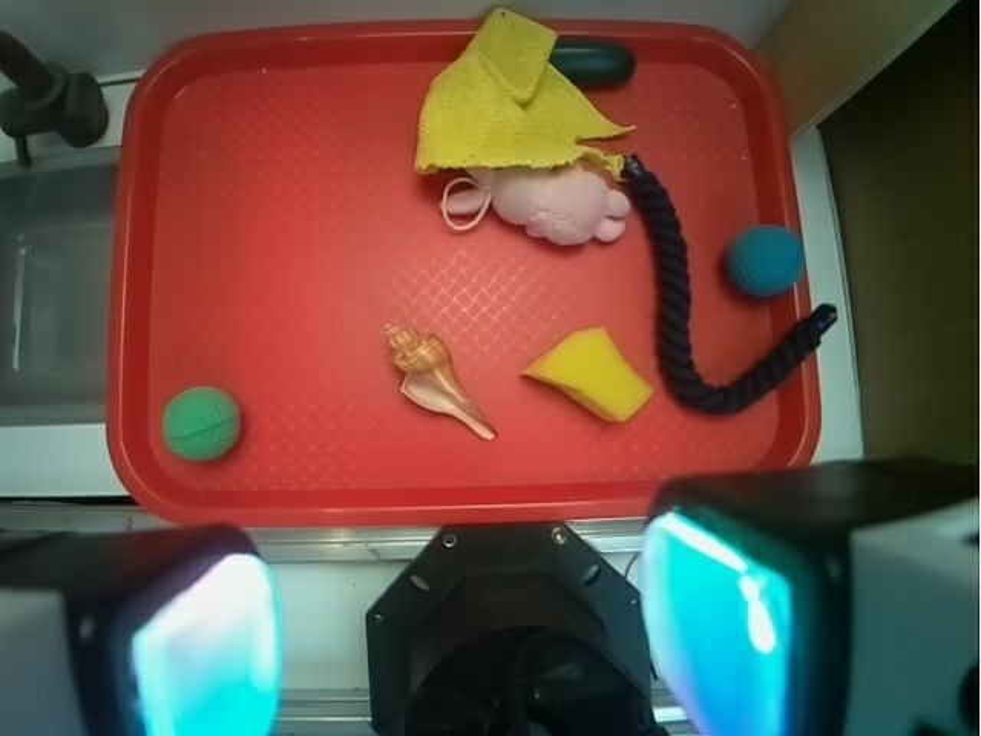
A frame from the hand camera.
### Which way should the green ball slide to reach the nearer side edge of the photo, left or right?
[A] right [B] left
B

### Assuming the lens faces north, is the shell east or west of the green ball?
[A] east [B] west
A

